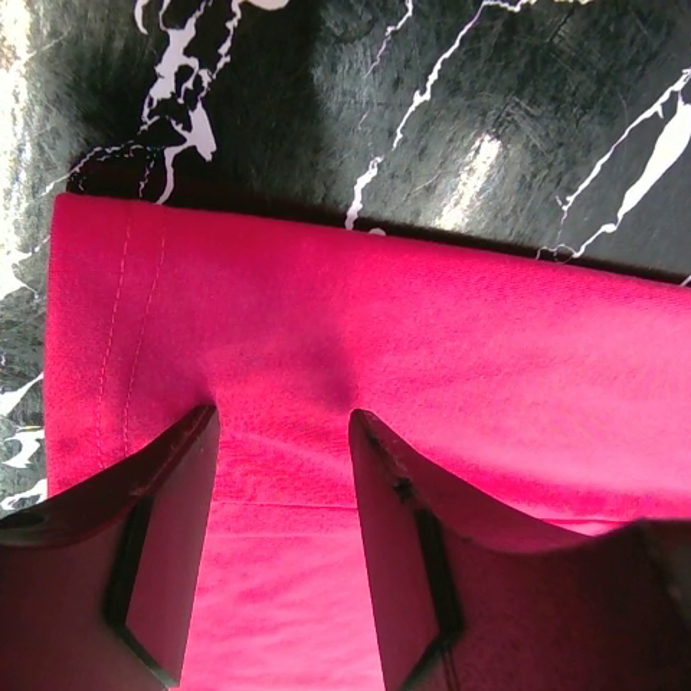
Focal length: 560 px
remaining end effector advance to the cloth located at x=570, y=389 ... 1.9 cm
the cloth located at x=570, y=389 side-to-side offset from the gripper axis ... 8.7 cm right
